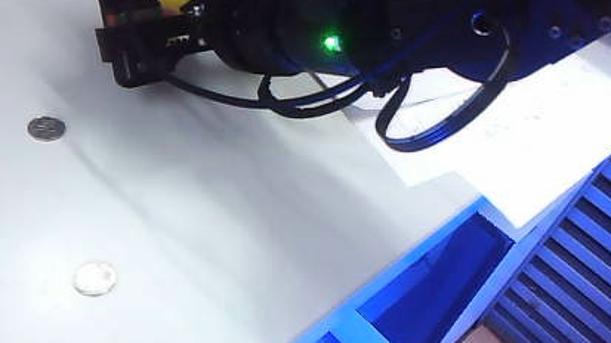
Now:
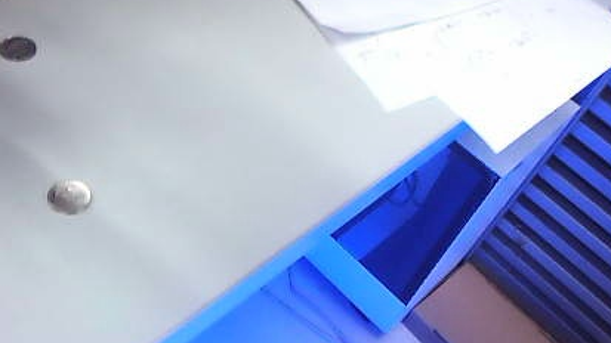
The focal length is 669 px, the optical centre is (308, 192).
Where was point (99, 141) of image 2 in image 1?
[126, 220]
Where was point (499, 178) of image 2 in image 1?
[514, 242]
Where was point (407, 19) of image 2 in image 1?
[425, 95]
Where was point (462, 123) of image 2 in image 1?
[482, 198]
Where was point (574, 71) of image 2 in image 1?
[591, 143]
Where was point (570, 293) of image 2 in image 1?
out of view
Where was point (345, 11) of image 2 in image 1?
hidden
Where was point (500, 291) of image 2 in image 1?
out of view
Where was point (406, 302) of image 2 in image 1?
out of view
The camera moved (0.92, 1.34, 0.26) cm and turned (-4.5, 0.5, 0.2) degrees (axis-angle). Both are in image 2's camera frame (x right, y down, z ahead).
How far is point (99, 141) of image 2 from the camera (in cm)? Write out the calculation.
Same point in image 1: (126, 220)
Lens distortion: small
Without the rotation = (126, 220) rotated by (4.5, -0.5, -0.2) degrees = (120, 168)
Shift in y = 168 − 141 = 27 px
Pixels from centre = 168 − 192 = -24 px
Depth = (focal length × move down − pixels from centre × move ahead) ÷ shift = (669 × 1.34 − (-24) × 0.26) ÷ 27 = (896.46 − (-6.24)) ÷ 27 = 902.7 ÷ 27 = 33.4 cm
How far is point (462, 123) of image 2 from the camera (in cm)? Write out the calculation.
Same point in image 1: (482, 198)
Lens distortion: small
Without the rotation = (482, 198) rotated by (4.5, -0.5, -0.2) degrees = (476, 145)
Shift in y = 145 − 123 = 22 px
Pixels from centre = 145 − 192 = -47 px
Depth = (focal length × move down − pixels from centre × move ahead) ÷ shift = (669 × 1.34 − (-47) × 0.26) ÷ 22 = (896.46 − (-12.22)) ÷ 22 = 908.68 ÷ 22 = 41.3 cm
